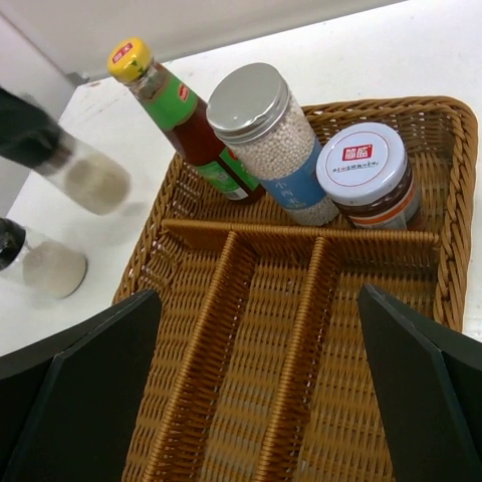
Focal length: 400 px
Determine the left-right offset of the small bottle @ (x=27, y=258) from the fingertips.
From here, 26.7 cm to the left.

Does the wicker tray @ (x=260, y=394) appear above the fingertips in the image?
No.

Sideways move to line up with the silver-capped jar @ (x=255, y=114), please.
Probably 0.5 cm to the left.

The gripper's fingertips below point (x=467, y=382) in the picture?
No.

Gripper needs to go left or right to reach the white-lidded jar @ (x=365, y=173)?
My answer: right.

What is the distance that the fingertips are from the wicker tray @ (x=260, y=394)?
20.6 cm, roughly.

